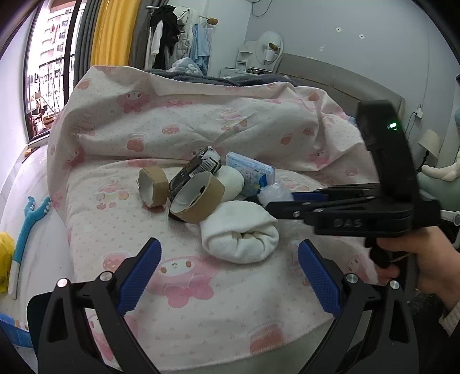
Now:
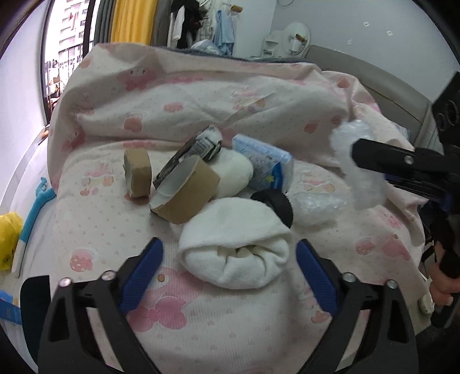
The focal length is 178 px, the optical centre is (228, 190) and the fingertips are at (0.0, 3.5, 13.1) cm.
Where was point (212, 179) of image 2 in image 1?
[221, 188]
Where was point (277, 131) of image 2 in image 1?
[258, 146]
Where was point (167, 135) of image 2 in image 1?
[166, 154]
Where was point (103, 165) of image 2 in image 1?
[114, 182]
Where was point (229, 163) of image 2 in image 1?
[227, 176]
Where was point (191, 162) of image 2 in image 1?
[203, 176]
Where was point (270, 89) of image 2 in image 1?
[251, 110]
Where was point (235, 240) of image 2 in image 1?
[245, 226]
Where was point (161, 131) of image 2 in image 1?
[161, 151]
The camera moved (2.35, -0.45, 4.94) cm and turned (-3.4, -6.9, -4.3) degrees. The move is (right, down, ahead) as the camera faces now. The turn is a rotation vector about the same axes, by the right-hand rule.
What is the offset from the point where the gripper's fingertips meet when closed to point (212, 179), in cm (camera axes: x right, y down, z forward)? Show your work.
Match in image 1: (221, 188)
Lens distortion: small
With the camera's turn undone = (221, 188) rotated by (3.4, 6.9, 4.3) degrees = (243, 178)
Shift in x = 243 - 212 = 31 px
Pixels from centre = 243 - 228 = 15 px
Depth = (focal length × move right - pixels from centre × move ahead) / shift = (178 × 2.35 - 15 × 4.94) / 31 = (418.3 - 74.1) / 31 = 344.2 / 31 = 11.1 cm
Right of the camera = (x - centre x) × depth / focal length = (212 - 228) × 11.1 / 178 = -1.0 cm
Down from the camera = (y - centre y) × depth / focal length = (179 - 190) × 11.1 / 178 = -0.7 cm
From the fingertips = (right, down, depth) - fingertips = (-1.0, -0.7, 11.1) - (0.0, 3.5, 13.1) = (-1.0, -4.2, -2.0) cm
Between the fingers? no
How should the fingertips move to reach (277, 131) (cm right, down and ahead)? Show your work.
Match in image 1: (258, 146)
Lens distortion: small
With the camera's turn undone = (258, 146) rotated by (3.4, 6.9, 4.3) degrees = (285, 136)
Shift in x = 285 - 277 = 8 px, too small to triangulate
Estimated depth ≈ 25.1 cm
Right of the camera ≈ 7.5 cm
Down from the camera ≈ -9.0 cm
From the fingertips = (right, down, depth) - fingertips = (7.5, -9.0, 25.1) - (0.0, 3.5, 13.1) = (7.5, -12.5, 12.0) cm
Between the fingers? no
